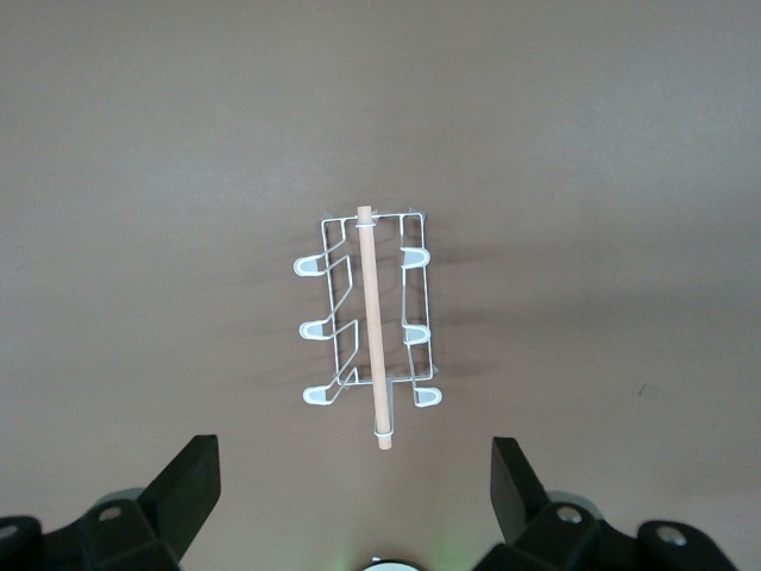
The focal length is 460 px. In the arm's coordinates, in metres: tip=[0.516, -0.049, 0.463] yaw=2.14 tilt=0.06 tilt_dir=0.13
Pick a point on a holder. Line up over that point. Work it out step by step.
Holder: at (369, 315)
Spot straight below the gripper: (381, 311)
Offset right in the picture: about -0.012 m
Offset up in the picture: about -0.004 m
Picture right, in the arm's axes = (cos(yaw), sin(yaw)) = (cos(2.14), sin(2.14)) = (-0.539, 0.842)
Picture up, in the arm's axes = (-sin(yaw), cos(yaw)) = (-0.842, -0.539)
Move = offset right * picture right + offset up * picture up = -0.012 * (-0.539, 0.842) + (-0.004) * (-0.842, -0.539) = (0.010, -0.008) m
Target = tip + move = (0.516, -0.049) + (0.010, -0.008) = (0.526, -0.057) m
Distance to move = sqrt(0.010^2 + (-0.008)^2) = 0.013 m
Lined up before the move (within 0.02 m)? 0.013 < 0.02, so yes
